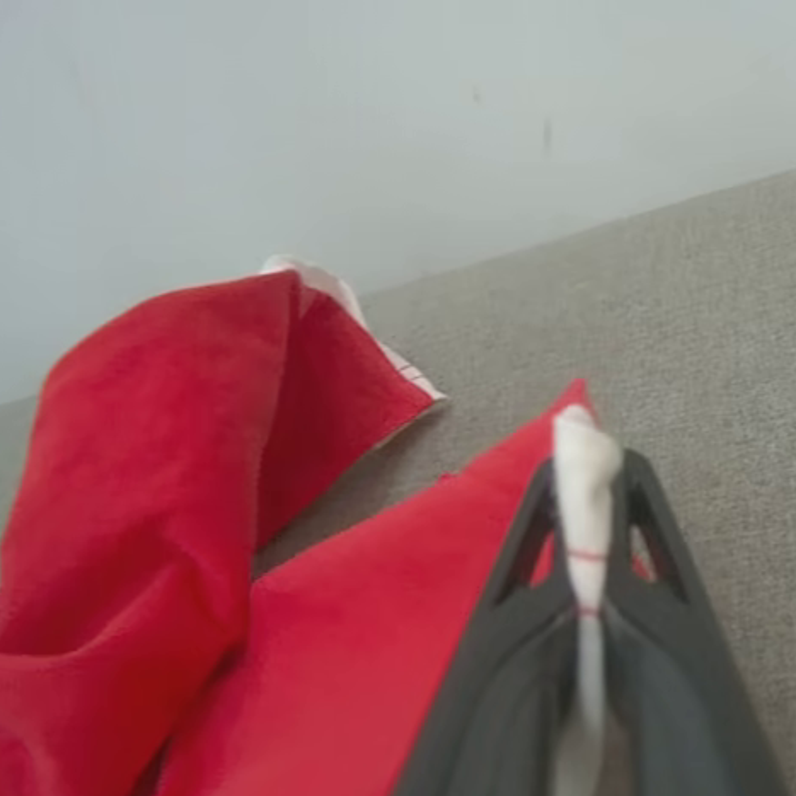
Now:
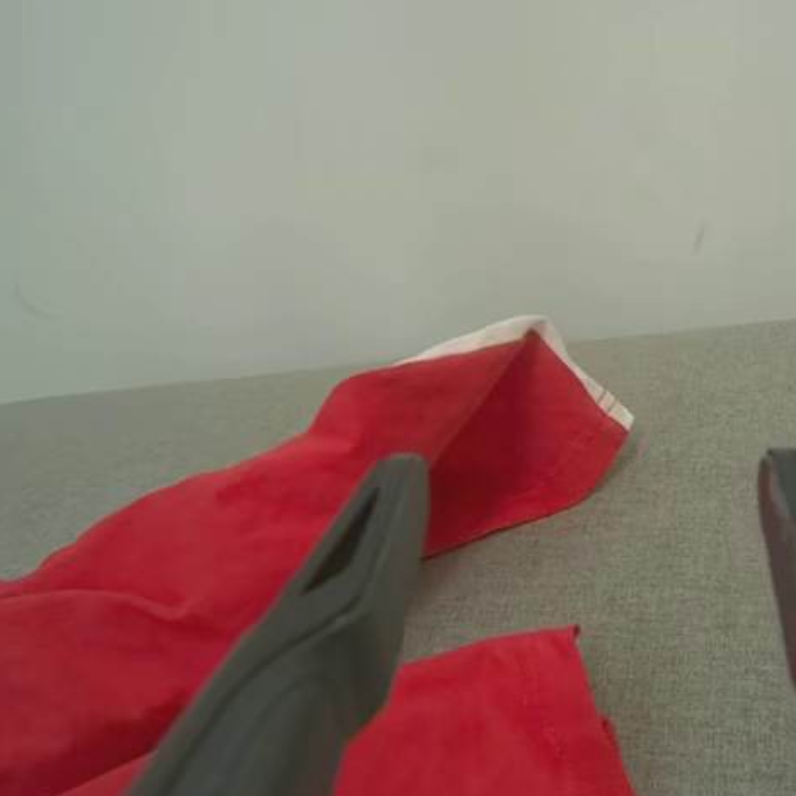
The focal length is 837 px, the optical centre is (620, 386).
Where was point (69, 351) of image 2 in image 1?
out of view
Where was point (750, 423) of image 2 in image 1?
[563, 358]
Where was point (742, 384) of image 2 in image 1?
[560, 310]
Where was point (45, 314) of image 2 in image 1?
out of view
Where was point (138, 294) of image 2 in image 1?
out of view
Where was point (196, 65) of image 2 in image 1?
out of view
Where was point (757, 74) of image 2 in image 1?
out of view
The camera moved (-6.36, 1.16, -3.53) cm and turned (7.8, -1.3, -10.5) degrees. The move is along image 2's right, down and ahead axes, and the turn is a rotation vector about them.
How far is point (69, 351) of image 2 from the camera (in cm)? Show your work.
Match in image 1: out of view, so can't triangulate
Depth by eye: about 68.3 cm
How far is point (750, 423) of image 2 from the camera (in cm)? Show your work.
Match in image 1: (563, 358)
Lens distortion: small
Corrected for the turn = (563, 358) rotated by (-7.8, 1.3, 10.5) degrees = (577, 463)
Shift in x = 577 - 750 = -173 px
Pixels from centre = 577 - 620 = -43 px
Depth = (focal length * move right - pixels from centre * move ahead) / shift = (837 * (-6.36) - (-43) * (-3.53)) / (-173) = (-5323.32 - 151.79) / (-173) = -5475.11 / (-173) = 31.6 cm
